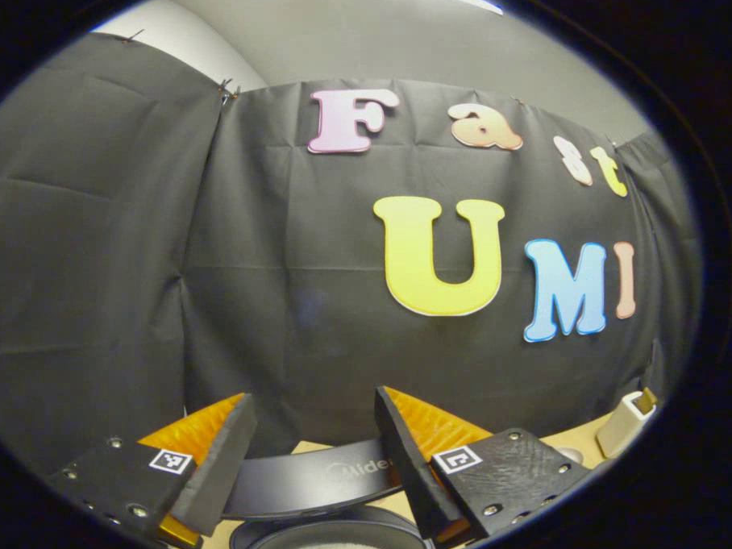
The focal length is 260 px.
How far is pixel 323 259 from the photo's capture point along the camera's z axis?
0.622 m

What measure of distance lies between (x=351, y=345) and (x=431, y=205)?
1.442ft

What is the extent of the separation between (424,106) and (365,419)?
3.652ft

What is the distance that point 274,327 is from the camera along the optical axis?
60.0cm

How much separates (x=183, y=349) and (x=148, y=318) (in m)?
0.161

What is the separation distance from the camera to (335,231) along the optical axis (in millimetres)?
632

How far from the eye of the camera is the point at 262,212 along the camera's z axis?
65.4 centimetres

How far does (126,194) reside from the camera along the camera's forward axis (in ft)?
1.357

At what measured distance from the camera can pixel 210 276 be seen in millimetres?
614

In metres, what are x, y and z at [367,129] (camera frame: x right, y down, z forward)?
(0.027, -0.512, 0.691)

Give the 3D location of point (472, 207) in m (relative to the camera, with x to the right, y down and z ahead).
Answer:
(0.288, -0.195, 0.621)

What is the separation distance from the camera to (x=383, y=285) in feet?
1.994

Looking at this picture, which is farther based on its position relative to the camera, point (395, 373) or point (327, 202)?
point (327, 202)

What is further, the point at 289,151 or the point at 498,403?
the point at 289,151

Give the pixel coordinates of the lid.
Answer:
[315,483]

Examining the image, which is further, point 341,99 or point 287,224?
point 341,99

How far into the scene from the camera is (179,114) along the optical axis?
1.726 feet

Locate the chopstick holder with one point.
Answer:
[626, 422]

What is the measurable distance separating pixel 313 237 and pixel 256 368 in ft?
1.365
